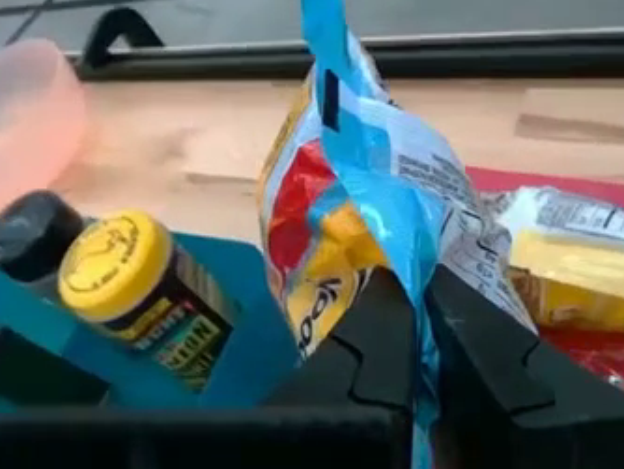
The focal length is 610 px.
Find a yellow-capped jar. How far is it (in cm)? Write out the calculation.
Pixel: (133, 284)
Edge pixels: (122, 339), (180, 249)
Span in pixels = √((180 − 122)² + (339 − 249)²) = 107 px
Real span ≈ 4.5 cm
Distance from the camera = focal length × real span / span in pixels = 610 × 4.5 / 107 = 25.7 cm
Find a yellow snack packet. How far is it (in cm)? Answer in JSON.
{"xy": [611, 273], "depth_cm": 16.8}
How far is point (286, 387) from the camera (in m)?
0.063
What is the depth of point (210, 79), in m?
0.513
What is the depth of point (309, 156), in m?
0.120
